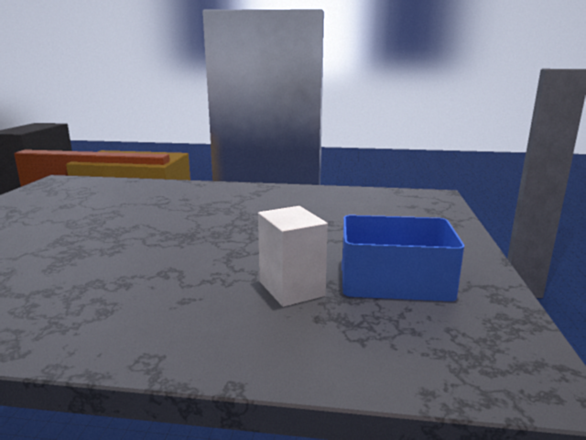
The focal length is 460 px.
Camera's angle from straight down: 70 degrees
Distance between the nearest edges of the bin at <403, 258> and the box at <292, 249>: 0.020m
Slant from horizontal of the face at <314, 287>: 90 degrees
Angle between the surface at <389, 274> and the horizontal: 90 degrees
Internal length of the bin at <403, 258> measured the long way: 0.115m
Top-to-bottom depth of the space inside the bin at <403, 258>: 0.057m
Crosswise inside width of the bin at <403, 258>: 0.086m
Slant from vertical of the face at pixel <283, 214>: 90 degrees
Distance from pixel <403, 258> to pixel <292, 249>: 0.113m
